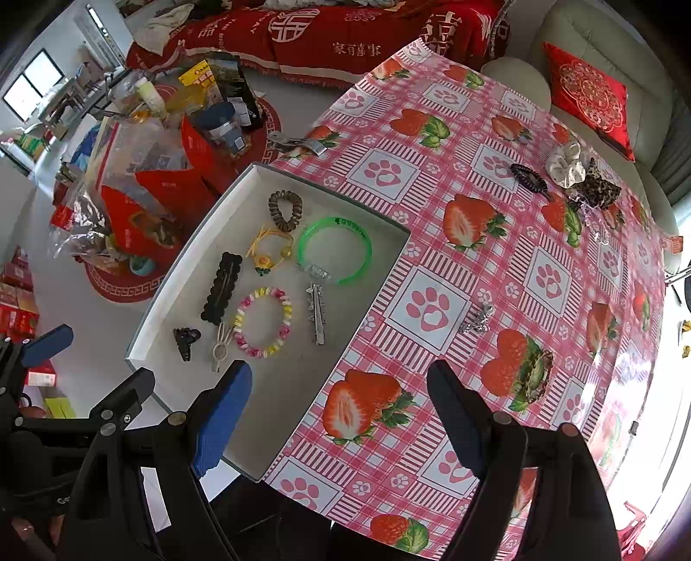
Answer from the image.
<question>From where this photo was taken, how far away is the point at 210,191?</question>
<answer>16.6 inches</answer>
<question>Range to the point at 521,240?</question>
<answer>10.5 inches</answer>
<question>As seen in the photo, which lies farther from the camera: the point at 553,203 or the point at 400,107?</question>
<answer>the point at 400,107</answer>
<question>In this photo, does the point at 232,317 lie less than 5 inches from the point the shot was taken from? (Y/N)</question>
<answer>N</answer>
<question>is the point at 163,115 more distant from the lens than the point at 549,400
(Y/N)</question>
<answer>Y</answer>
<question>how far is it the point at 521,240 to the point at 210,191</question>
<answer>19.8 inches</answer>
